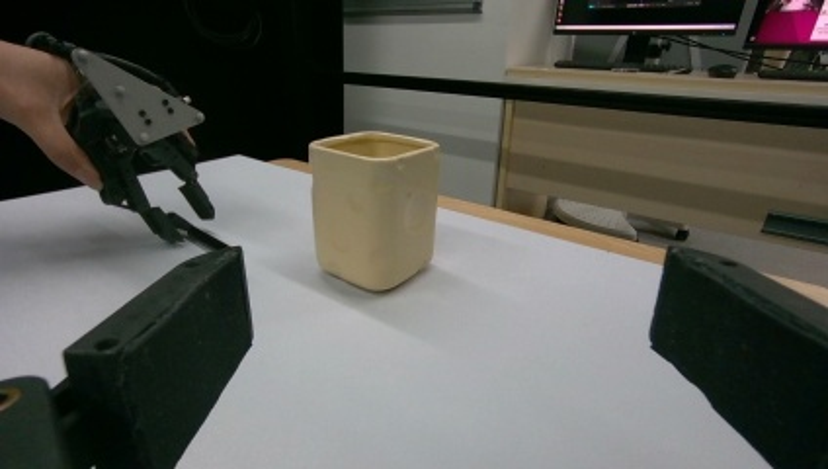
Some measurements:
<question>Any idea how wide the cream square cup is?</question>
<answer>3.8 in</answer>
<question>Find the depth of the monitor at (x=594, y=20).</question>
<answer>62.9 in</answer>
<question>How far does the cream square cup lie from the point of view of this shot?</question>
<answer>11.3 in</answer>
